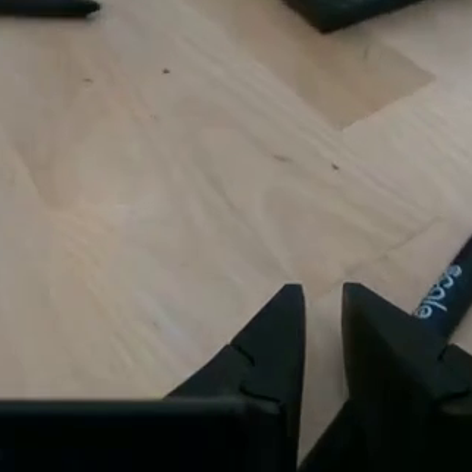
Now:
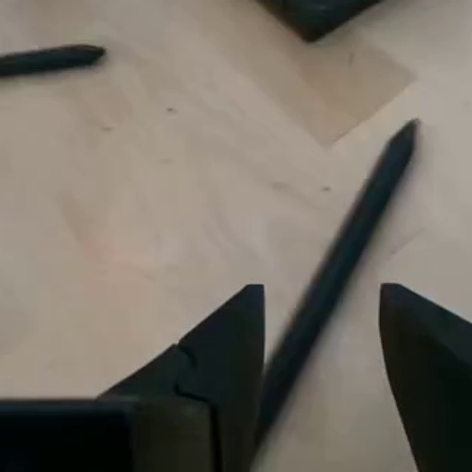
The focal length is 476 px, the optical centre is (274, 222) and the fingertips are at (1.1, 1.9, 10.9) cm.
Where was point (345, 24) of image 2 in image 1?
[360, 23]
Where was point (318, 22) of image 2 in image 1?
[336, 18]
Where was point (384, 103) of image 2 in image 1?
[401, 97]
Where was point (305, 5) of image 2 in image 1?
[326, 1]
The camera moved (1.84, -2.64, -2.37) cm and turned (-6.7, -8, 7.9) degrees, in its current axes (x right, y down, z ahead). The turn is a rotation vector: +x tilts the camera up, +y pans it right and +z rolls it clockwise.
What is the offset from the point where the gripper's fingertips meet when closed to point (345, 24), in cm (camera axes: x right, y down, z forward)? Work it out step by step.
Same point in image 1: (360, 23)
Lens distortion: small
With the camera's turn undone = (360, 23) rotated by (6.7, 8, -7.9) degrees = (403, -70)
Shift in y = -70 - 24 = -94 px
Pixels from centre = -70 - 222 = -292 px
Depth = (focal length * move down - pixels from centre * move ahead) / shift = (476 * (-2.64) - (-292) * (-2.37)) / (-94) = (-1256.64 - 692.04) / (-94) = -1948.68 / (-94) = 20.7 cm
Right of the camera = (x - centre x) * depth / focal length = (345 - 274) * 20.7 / 476 = 3.1 cm
Down from the camera = (y - centre y) * depth / focal length = (24 - 222) * 20.7 / 476 = -8.6 cm
From the fingertips = (right, down, depth) - fingertips = (3.1, -8.6, 20.7) - (1.1, 1.9, 10.9) = (2.0, -10.5, 9.8) cm
If I closed now, would that point be between the fingertips? no
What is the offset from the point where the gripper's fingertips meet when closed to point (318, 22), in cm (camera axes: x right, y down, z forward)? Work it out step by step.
Same point in image 1: (336, 18)
Lens distortion: small
With the camera's turn undone = (336, 18) rotated by (6.7, 8, -7.9) degrees = (376, -70)
Shift in y = -70 - 22 = -92 px
Pixels from centre = -70 - 222 = -292 px
Depth = (focal length * move down - pixels from centre * move ahead) / shift = (476 * (-2.64) - (-292) * (-2.37)) / (-92) = (-1256.64 - 692.04) / (-92) = -1948.68 / (-92) = 21.2 cm
Right of the camera = (x - centre x) * depth / focal length = (318 - 274) * 21.2 / 476 = 2.0 cm
Down from the camera = (y - centre y) * depth / focal length = (22 - 222) * 21.2 / 476 = -8.9 cm
From the fingertips = (right, down, depth) - fingertips = (2.0, -8.9, 21.2) - (1.1, 1.9, 10.9) = (0.9, -10.8, 10.3) cm
If I closed now, would that point be between the fingertips? no
